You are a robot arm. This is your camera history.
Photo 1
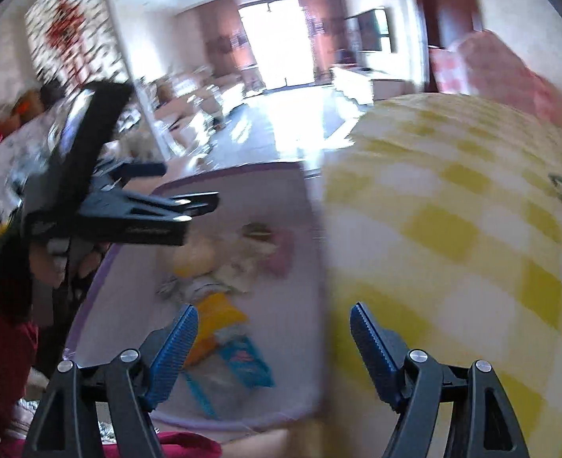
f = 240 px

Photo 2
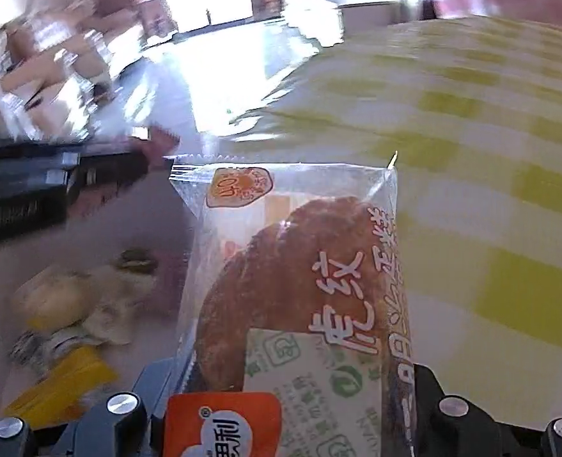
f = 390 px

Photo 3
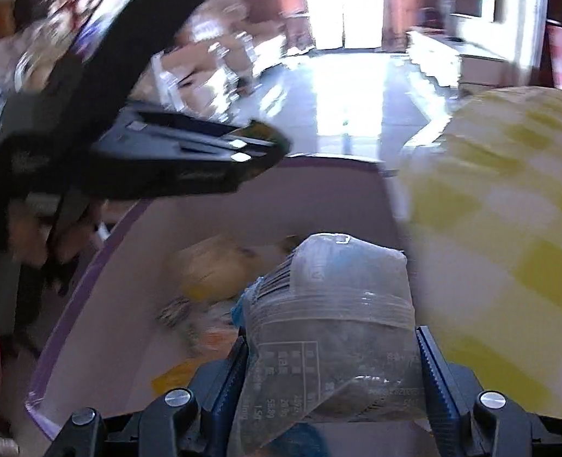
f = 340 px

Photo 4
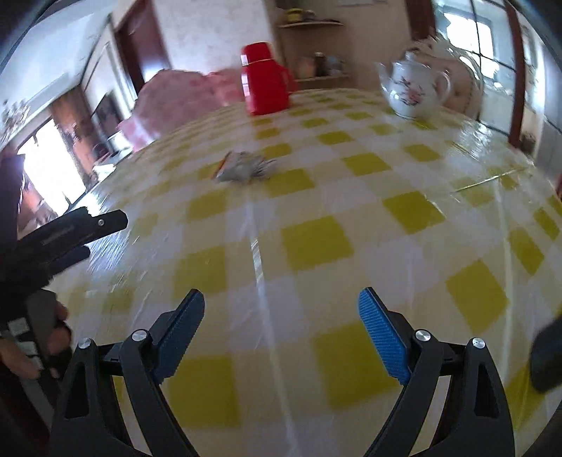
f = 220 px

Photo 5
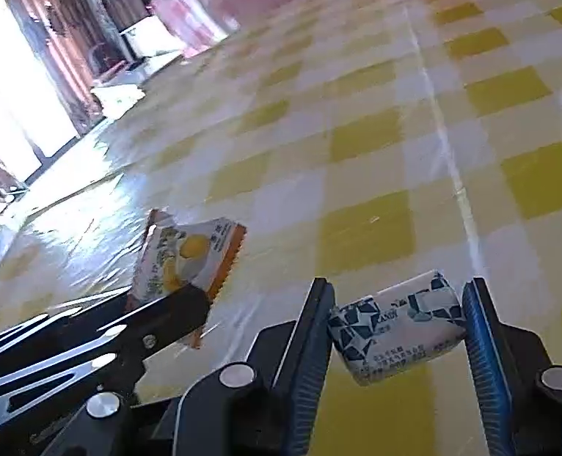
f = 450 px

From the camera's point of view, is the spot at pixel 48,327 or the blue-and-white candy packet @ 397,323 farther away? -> the spot at pixel 48,327
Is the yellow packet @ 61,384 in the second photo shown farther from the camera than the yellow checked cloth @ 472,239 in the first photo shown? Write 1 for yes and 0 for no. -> 1
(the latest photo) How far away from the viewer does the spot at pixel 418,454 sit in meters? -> 0.15 metres
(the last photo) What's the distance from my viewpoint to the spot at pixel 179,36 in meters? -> 1.32 metres
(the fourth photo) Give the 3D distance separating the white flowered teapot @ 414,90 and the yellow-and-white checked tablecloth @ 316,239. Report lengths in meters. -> 0.43 metres
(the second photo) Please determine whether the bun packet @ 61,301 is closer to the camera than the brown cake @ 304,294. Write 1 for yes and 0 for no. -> 0
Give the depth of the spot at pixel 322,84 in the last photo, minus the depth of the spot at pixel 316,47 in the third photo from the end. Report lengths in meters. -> -4.15 metres
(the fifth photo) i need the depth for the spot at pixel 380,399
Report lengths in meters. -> 0.17 metres
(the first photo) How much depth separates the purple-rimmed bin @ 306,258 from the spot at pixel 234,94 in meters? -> 3.40 metres
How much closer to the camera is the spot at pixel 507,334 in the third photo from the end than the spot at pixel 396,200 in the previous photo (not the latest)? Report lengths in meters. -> 0.06 metres
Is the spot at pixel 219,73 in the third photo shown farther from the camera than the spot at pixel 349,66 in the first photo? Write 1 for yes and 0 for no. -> 0
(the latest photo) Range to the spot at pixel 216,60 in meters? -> 0.81 metres
